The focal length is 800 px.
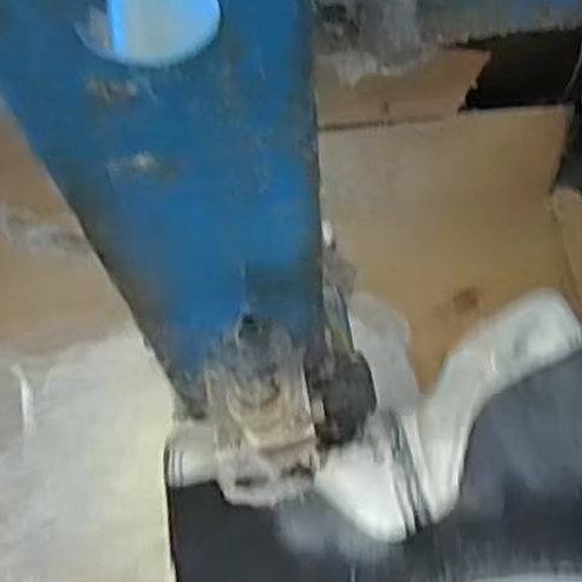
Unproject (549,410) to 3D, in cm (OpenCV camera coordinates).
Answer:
(13.3, 6.1, 40.9)

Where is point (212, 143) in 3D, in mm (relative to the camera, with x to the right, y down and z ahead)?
(-17, -33, 179)

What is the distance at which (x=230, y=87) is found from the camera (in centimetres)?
16.2

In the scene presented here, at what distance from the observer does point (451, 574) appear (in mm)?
423

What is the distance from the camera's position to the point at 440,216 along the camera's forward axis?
2.321 ft

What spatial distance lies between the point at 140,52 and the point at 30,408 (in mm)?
584

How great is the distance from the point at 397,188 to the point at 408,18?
0.30 m

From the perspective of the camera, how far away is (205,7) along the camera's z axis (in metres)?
0.14

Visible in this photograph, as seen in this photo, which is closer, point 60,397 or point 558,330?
point 558,330

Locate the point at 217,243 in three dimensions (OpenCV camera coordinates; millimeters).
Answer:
(-19, -14, 223)

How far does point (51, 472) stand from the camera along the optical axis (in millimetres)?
674

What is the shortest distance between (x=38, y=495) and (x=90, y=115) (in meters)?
0.56

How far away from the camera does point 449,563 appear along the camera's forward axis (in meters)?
0.42

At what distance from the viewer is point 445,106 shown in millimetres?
620

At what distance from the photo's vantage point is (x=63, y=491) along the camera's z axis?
668 mm

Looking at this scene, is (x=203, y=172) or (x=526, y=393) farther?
(x=526, y=393)

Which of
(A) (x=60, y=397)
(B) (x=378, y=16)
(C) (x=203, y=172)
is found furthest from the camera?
(A) (x=60, y=397)

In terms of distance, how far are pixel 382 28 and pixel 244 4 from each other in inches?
10.60

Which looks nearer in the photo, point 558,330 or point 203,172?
point 203,172

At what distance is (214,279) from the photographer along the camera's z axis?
24.2cm

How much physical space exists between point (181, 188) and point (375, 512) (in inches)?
11.33

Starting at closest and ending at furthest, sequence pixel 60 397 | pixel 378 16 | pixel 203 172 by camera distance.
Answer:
pixel 203 172 → pixel 378 16 → pixel 60 397

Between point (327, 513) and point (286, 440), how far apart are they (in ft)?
0.52
